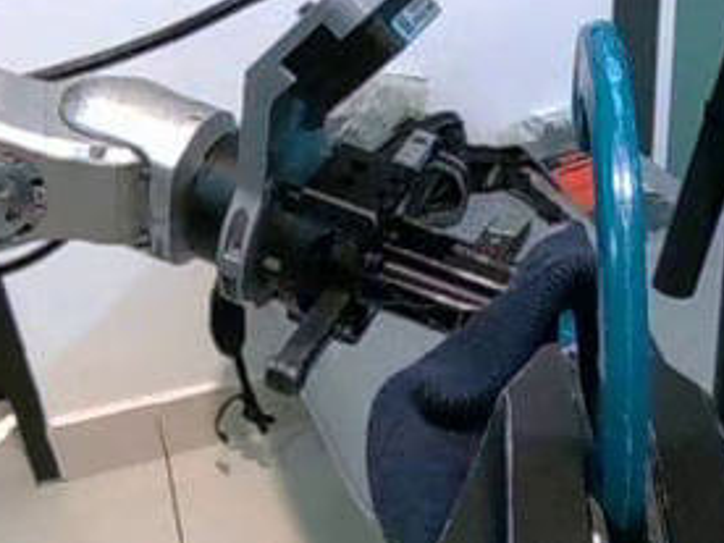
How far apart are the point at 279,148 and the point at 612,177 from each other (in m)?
0.265

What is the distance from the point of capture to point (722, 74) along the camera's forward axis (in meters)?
0.338

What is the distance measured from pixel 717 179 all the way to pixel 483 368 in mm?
249

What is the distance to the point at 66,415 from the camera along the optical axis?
1.308 metres

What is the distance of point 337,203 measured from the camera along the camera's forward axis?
1.121 feet

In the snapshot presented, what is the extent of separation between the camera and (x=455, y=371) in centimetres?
13.0

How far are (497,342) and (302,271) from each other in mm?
220

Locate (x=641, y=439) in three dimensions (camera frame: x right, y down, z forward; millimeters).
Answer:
(20, 12, 75)

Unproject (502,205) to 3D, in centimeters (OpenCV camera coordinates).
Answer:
(14.5, -6.8, 109.4)

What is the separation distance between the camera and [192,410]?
1343 millimetres

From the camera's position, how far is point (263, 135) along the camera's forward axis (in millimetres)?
330

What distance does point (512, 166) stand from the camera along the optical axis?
112.0 cm

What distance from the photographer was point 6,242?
374 mm

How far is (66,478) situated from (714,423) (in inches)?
52.76

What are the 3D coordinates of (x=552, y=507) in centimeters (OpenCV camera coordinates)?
(1.3, 1.7, 7.4)

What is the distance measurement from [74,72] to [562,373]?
36.6 centimetres

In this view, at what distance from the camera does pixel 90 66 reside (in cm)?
43.9
